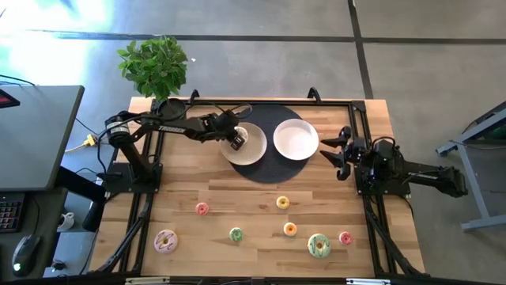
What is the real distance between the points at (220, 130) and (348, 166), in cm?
44.4
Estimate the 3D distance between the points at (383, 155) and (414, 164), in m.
0.162
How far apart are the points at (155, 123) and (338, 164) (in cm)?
58.9
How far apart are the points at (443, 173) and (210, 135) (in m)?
0.783
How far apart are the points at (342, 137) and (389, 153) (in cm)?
15.2
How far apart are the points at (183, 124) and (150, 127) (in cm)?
11.1
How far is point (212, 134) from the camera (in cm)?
86.4
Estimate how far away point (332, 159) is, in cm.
85.7
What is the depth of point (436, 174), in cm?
82.5
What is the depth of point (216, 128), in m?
0.875
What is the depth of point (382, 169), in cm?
86.4
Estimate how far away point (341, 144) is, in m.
0.879
